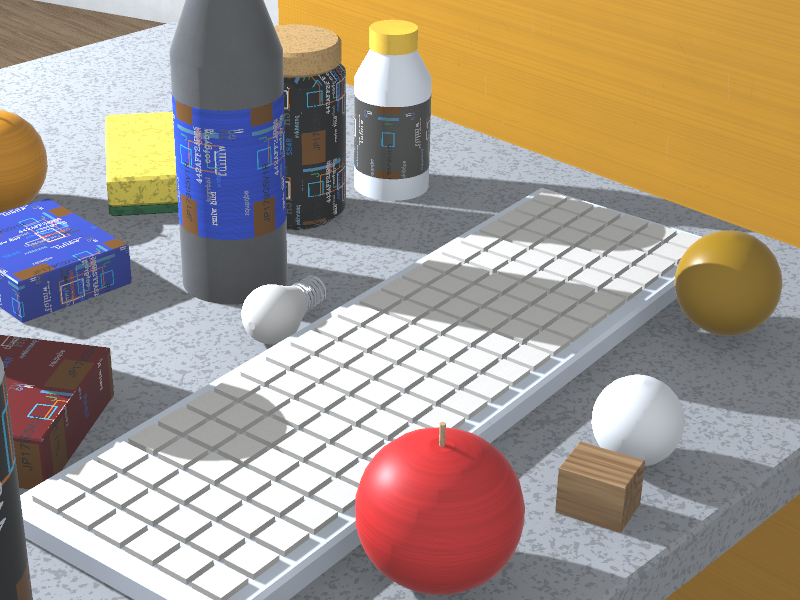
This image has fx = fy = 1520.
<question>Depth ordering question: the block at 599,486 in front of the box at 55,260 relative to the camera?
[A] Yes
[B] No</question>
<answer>A</answer>
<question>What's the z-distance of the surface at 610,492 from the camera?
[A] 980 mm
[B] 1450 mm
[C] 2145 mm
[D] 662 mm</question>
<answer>D</answer>
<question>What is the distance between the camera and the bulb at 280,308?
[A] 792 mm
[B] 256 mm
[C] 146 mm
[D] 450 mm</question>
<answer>A</answer>
